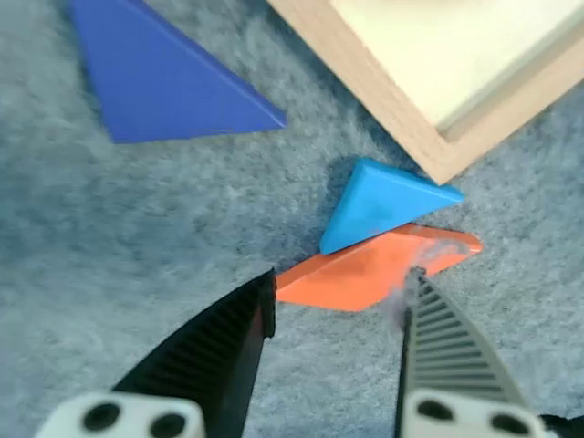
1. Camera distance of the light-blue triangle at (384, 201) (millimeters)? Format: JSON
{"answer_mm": 127}
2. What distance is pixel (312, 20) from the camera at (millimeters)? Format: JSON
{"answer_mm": 98}
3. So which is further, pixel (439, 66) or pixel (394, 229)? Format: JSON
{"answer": "pixel (394, 229)"}
